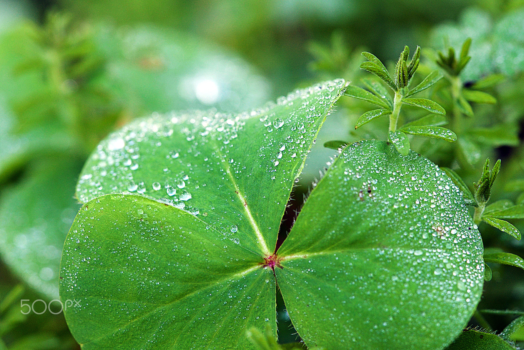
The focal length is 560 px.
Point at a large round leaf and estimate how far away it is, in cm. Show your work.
Position in the image: (217, 162)
Opposite edges: (79, 181), (308, 150)
Span in the image = sqrt((308 - 79)^2 + (181 - 150)^2) = 231 px
Physical span ≈ 2.5 cm
Distance = focal length * physical span / span in the image = 560 * 2.5 / 231 = 6.1 cm
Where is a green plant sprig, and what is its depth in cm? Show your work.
Position in the image: (401, 99)
Opposite edges: (362, 52), (450, 141)
Span in the image = sqrt((450 - 362)^2 + (141 - 52)^2) = 125 px
Physical span ≈ 1.2 cm
Distance = focal length * physical span / span in the image = 560 * 1.2 / 125 = 5.4 cm
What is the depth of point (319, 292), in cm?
5.3
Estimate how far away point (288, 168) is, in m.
0.057
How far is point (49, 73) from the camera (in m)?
0.089
